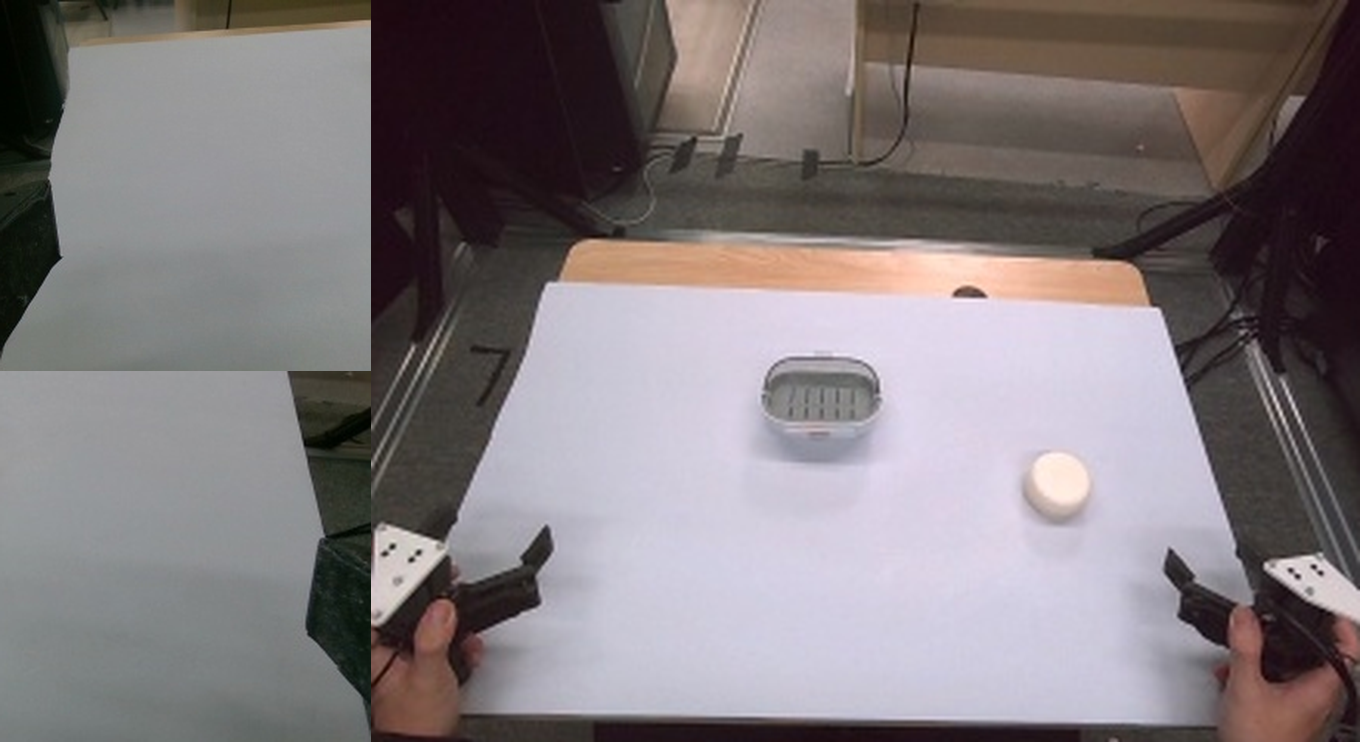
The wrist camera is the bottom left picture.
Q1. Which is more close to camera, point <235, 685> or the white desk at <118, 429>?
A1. Point <235, 685> is closest.

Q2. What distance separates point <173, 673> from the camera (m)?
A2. It's roughly 0.131 m from the lens.

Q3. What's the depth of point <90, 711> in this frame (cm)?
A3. Maybe 12.1 cm.

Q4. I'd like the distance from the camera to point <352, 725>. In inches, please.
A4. It's 5.0 in away.

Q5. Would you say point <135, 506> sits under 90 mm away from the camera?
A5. no

